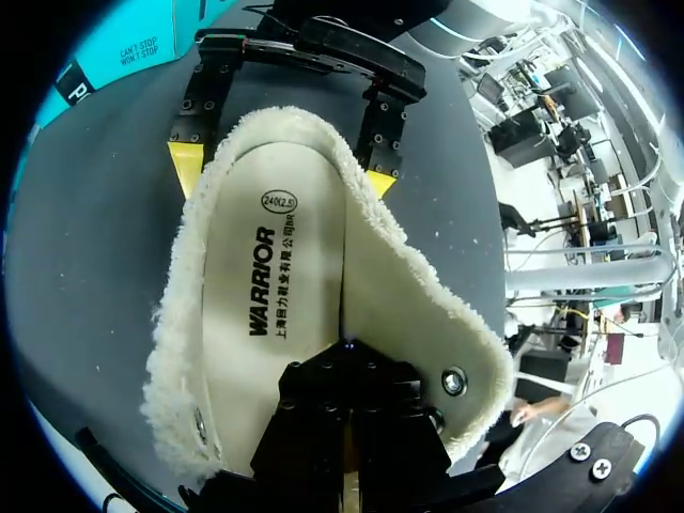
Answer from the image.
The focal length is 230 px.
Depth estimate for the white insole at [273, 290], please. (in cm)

Approx. 10.0 centimetres.

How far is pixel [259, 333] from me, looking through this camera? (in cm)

Approx. 9.7 centimetres.

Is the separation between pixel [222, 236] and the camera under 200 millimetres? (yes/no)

Yes.

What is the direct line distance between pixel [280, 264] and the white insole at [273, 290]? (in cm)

Approx. 1.2 centimetres.

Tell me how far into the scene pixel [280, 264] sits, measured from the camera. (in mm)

Approx. 101 millimetres.

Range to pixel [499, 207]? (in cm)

Approx. 75.7 centimetres.

